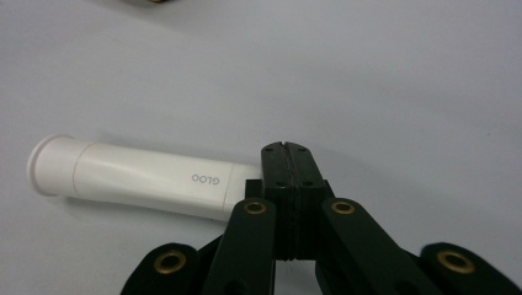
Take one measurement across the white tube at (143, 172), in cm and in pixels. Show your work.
Actual span ≈ 2.1 cm
Edges: (139, 204), (146, 151)
Span in pixels = √((146 − 139)² + (204 − 151)²) = 53 px
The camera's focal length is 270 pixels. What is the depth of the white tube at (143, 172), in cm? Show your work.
Depth = focal length × actual span ÷ span in pixels = 270 × 2.1 ÷ 53 = 10.7 cm
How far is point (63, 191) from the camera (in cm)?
10.6
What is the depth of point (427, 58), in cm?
15.0
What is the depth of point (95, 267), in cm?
10.4
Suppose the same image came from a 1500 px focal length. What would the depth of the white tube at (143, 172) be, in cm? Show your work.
Depth = focal length × actual span ÷ span in pixels = 1500 × 2.1 ÷ 53 = 59.4 cm
